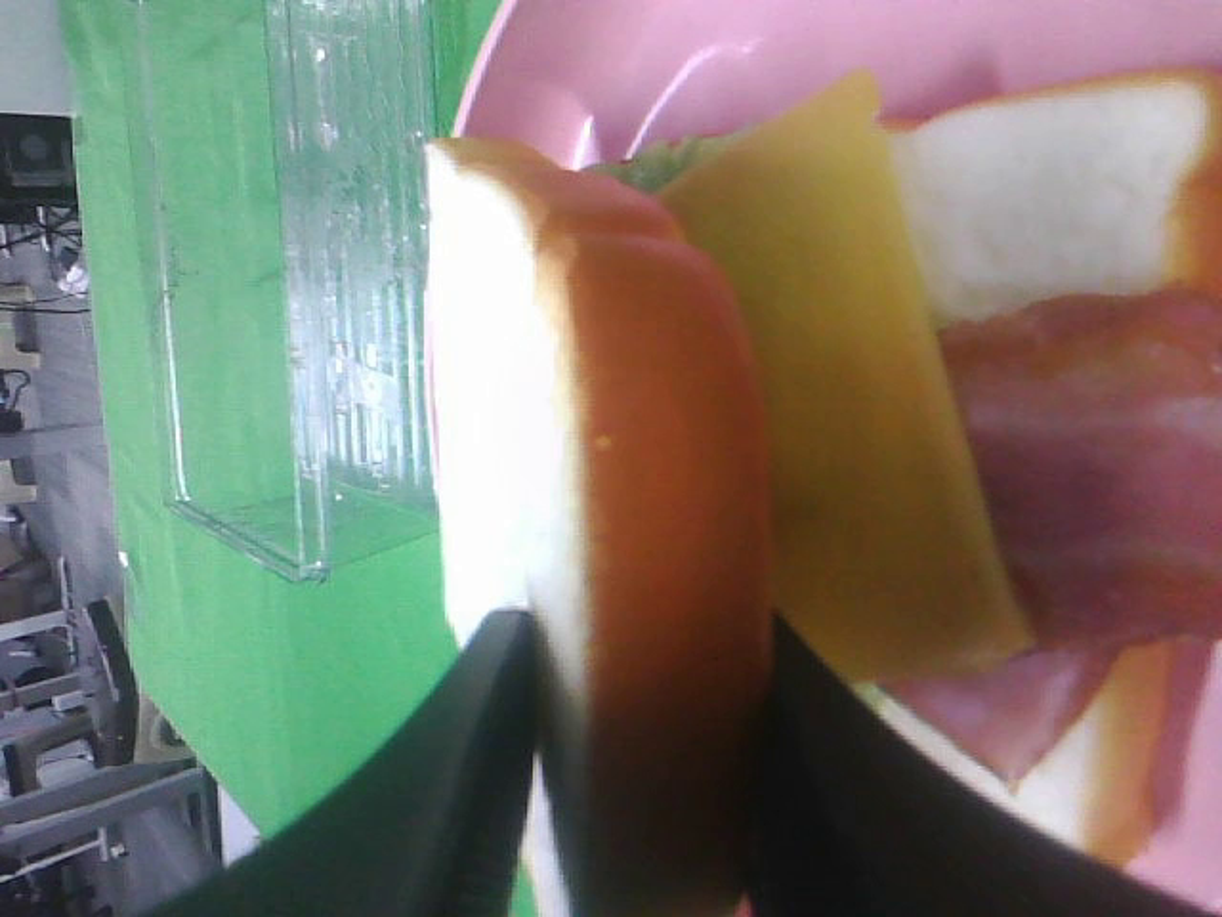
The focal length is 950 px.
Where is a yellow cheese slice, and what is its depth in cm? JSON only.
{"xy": [892, 583], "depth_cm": 13.5}
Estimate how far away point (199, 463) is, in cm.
37.2
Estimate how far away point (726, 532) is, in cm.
8.9
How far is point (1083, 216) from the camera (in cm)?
12.1
